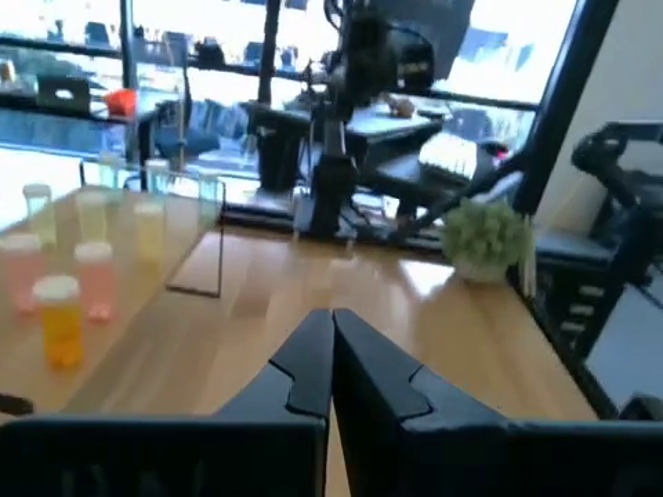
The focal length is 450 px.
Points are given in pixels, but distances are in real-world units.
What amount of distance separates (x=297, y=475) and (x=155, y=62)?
146.14 inches

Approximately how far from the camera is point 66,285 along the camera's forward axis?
278 millimetres

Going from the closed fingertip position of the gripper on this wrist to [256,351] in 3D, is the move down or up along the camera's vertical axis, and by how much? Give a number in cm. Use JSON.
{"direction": "down", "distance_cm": 11.2}

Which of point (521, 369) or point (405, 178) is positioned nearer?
point (521, 369)

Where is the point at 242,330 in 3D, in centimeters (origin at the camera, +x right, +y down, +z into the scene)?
(-12.2, 11.2, 59.8)

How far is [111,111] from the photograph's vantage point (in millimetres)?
1966

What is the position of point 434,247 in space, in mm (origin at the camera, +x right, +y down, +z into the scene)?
(208, -1, 937)

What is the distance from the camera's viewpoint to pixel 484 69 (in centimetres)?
332.3

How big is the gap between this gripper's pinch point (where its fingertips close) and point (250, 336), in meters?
0.504

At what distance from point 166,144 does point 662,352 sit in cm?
308.5

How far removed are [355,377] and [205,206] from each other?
0.519 metres

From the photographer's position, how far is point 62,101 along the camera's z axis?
1893 millimetres

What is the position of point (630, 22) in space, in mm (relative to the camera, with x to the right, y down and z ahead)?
(1963, -1490, 3133)

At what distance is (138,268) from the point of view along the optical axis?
421mm

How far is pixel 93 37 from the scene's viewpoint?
3.113 metres

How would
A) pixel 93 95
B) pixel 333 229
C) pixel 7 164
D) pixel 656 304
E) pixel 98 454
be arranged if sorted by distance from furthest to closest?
pixel 656 304, pixel 7 164, pixel 93 95, pixel 333 229, pixel 98 454

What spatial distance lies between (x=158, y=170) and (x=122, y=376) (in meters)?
0.245

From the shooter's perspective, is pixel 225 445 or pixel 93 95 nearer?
pixel 225 445

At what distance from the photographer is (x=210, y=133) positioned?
349.3cm

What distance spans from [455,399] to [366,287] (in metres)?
0.709

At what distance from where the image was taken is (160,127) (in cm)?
230.7

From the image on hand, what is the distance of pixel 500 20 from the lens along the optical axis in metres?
3.187

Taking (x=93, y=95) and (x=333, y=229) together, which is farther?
(x=93, y=95)

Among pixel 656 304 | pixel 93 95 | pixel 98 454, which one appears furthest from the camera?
pixel 656 304

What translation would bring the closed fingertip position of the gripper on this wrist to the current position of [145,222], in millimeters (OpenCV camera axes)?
(-172, -44, 290)

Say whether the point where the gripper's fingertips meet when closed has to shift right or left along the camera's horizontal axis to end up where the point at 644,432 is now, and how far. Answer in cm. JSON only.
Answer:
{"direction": "right", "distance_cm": 2.4}

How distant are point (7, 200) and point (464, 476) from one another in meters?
3.462
